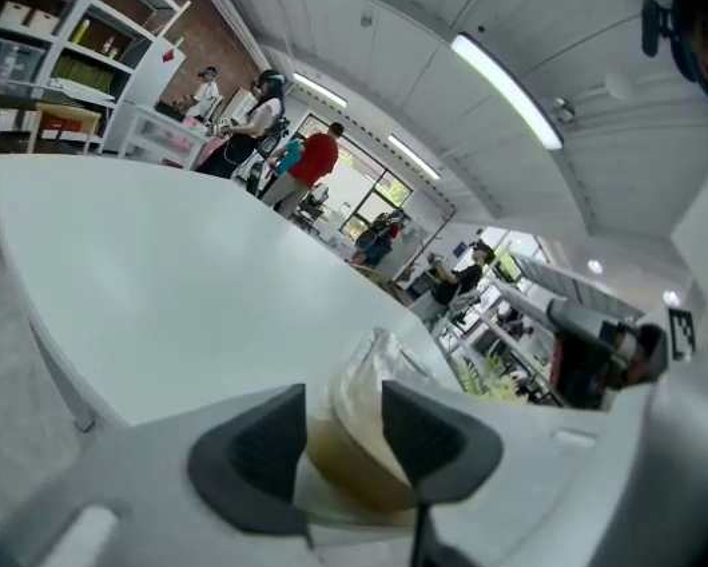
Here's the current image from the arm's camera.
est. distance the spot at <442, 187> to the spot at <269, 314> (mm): 5149
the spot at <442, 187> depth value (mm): 4299
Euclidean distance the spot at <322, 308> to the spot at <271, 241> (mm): 185
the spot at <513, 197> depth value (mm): 2669
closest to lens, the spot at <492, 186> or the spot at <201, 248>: spot at <201, 248>
